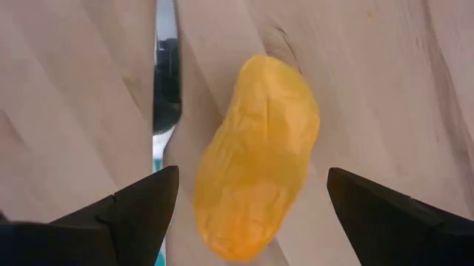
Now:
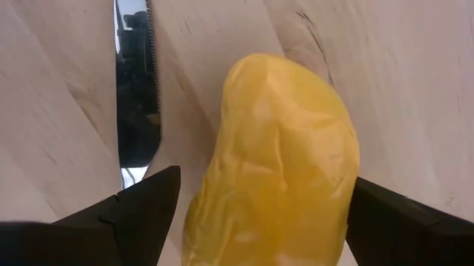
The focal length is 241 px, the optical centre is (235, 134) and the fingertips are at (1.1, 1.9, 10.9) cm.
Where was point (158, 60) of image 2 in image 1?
[181, 64]
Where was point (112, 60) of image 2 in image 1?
[151, 67]
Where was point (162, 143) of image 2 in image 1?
[182, 117]
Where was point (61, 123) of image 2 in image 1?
[115, 102]
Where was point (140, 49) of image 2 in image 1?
[168, 62]
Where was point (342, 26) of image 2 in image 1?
[307, 36]
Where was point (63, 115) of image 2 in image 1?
[116, 97]
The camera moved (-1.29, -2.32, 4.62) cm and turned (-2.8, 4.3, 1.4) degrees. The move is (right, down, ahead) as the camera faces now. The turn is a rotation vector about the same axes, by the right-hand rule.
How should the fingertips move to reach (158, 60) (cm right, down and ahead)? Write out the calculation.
In image 1: (181, 64)
Lens distortion: small
Without the rotation = (181, 64) rotated by (2.8, -4.3, -1.4) degrees = (159, 51)
Disparity in y = 51 - 60 = -9 px, too small to triangulate
Depth by eye ≈ 10.1 cm
Right of the camera = (x - centre x) × depth / focal length = (158 - 235) × 10.1 / 241 = -3.2 cm
Down from the camera = (y - centre y) × depth / focal length = (60 - 134) × 10.1 / 241 = -3.1 cm
From the fingertips = (right, down, depth) - fingertips = (-3.2, -3.1, 10.1) - (1.1, 1.9, 10.9) = (-4.3, -5.0, -0.8) cm
If I closed now, would that point be between the fingertips? no
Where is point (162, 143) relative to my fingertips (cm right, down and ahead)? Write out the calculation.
In image 1: (182, 117)
Lens distortion: small
Without the rotation = (182, 117) rotated by (2.8, -4.3, -1.4) degrees = (162, 106)
Disparity in y = 106 - 143 = -37 px
Pixels from centre = 106 - 134 = -28 px
Depth = (focal length × move down - pixels from centre × move ahead) / disparity = (241 × (-2.32) - (-28) × 4.62) / (-37) = (-559.12 - (-129.36)) / (-37) = -429.76 / (-37) = 11.6 cm
Right of the camera = (x - centre x) × depth / focal length = (162 - 235) × 11.6 / 241 = -3.5 cm
Down from the camera = (y - centre y) × depth / focal length = (143 - 134) × 11.6 / 241 = 0.4 cm
From the fingertips = (right, down, depth) - fingertips = (-3.5, 0.4, 11.6) - (1.1, 1.9, 10.9) = (-4.6, -1.5, 0.7) cm
If I closed now, would that point be between the fingertips? maybe
